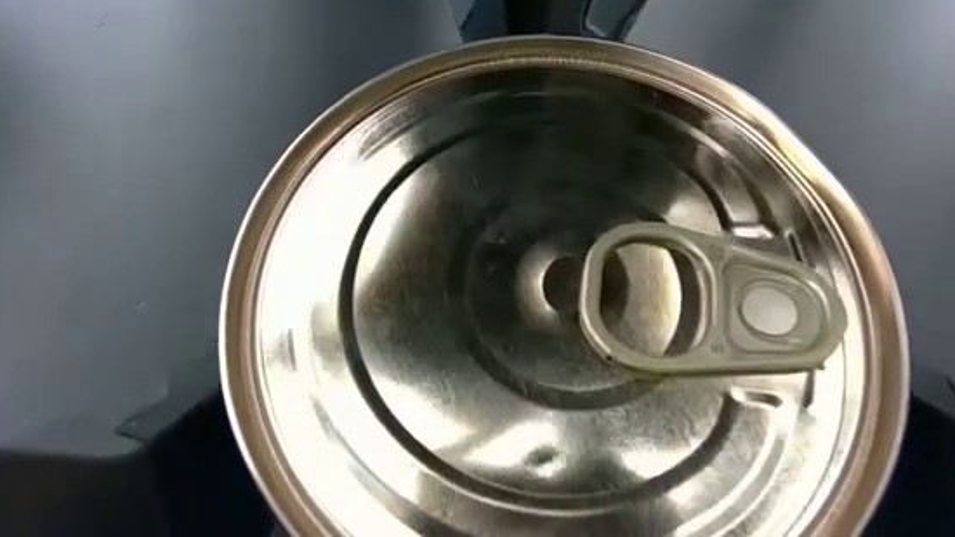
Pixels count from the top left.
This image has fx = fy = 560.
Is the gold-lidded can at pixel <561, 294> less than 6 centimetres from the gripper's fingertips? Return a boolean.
true

